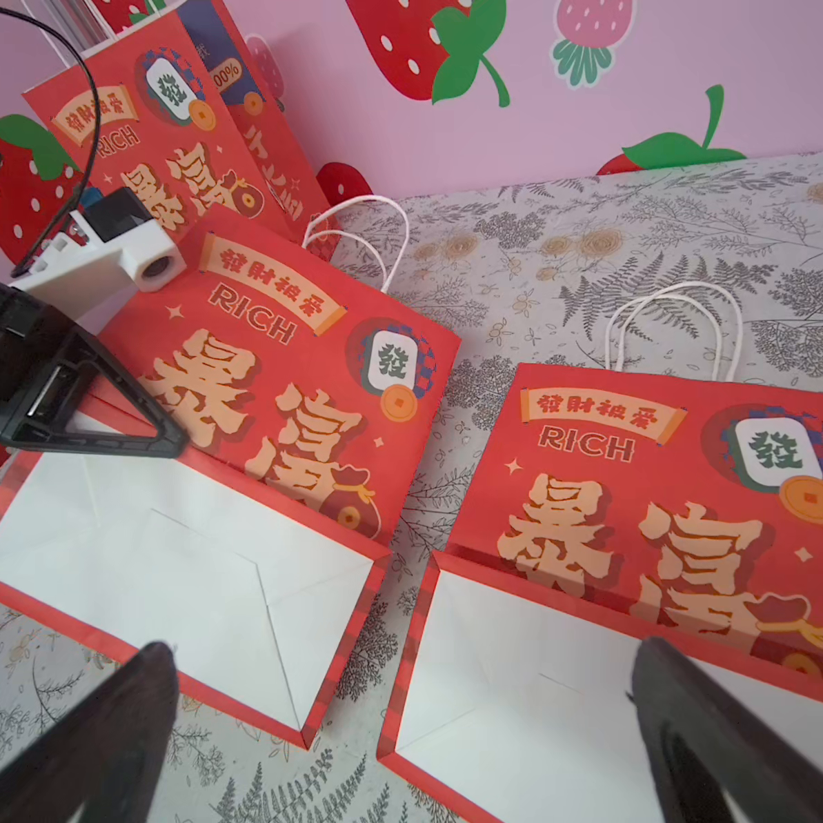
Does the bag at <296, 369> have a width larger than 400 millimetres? No
